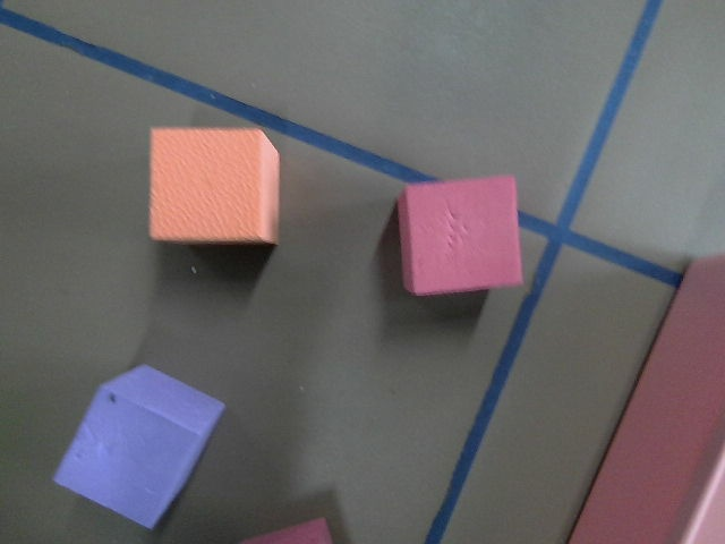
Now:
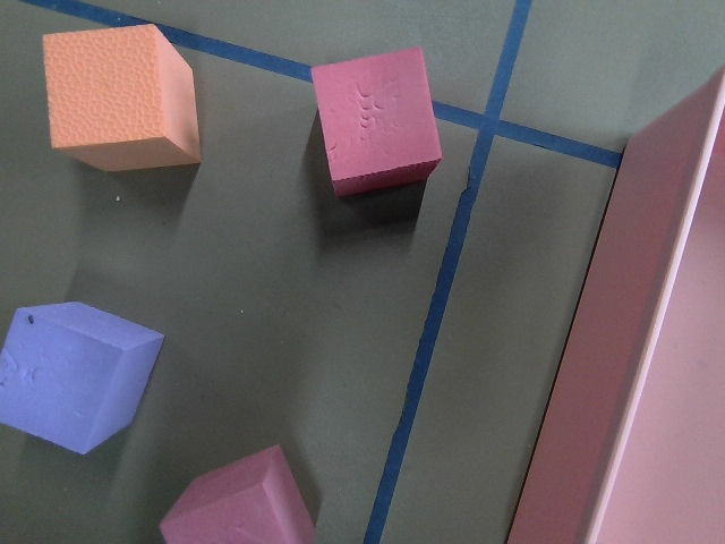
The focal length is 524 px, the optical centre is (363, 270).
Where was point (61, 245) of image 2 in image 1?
[134, 308]
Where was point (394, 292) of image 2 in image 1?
[449, 386]
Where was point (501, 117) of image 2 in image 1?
[570, 228]
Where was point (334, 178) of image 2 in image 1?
[417, 291]
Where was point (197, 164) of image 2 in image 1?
[273, 245]
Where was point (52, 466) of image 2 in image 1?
[106, 517]
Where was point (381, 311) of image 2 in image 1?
[435, 402]
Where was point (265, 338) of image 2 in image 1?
[322, 417]
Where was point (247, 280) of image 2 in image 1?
[310, 360]
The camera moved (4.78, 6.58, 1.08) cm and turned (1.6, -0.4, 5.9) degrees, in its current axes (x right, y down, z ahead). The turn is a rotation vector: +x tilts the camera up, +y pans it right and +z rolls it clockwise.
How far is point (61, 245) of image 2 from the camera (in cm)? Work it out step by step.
Match in image 1: (134, 308)
Lens distortion: small
Corrected for the turn = (134, 308) rotated by (-1.6, 0.4, -5.9) degrees = (144, 346)
Shift in y = 346 - 245 = 101 px
Pixels from centre = 346 - 270 = 76 px
Depth = (focal length × move down - pixels from centre × move ahead) / shift = (524 × 6.58 - 76 × 1.08) / 101 = (3447.92 - 82.08) / 101 = 3365.84 / 101 = 33.3 cm
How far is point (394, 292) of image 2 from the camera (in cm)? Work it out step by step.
Match in image 1: (449, 386)
Lens distortion: small
Corrected for the turn = (449, 386) rotated by (-1.6, 0.4, -5.9) degrees = (466, 392)
Shift in y = 392 - 292 = 100 px
Pixels from centre = 392 - 270 = 122 px
Depth = (focal length × move down - pixels from centre × move ahead) / shift = (524 × 6.58 - 122 × 1.08) / 100 = (3447.92 - 131.76) / 100 = 3316.16 / 100 = 33.2 cm
